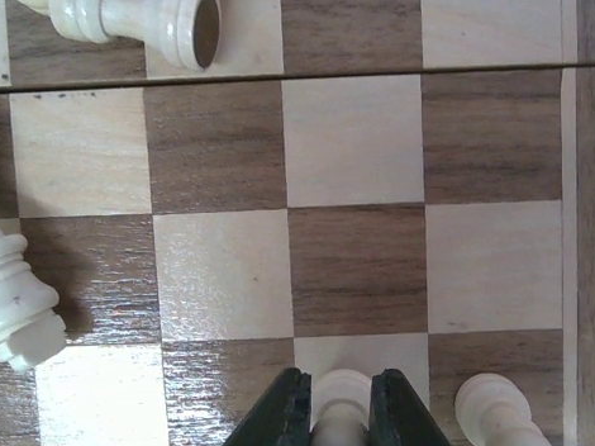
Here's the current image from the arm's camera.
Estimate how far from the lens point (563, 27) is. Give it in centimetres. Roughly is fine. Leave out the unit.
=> 10
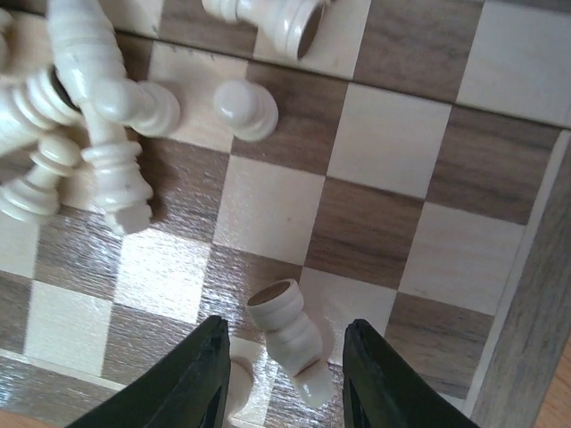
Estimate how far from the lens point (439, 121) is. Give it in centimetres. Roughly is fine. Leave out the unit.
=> 10
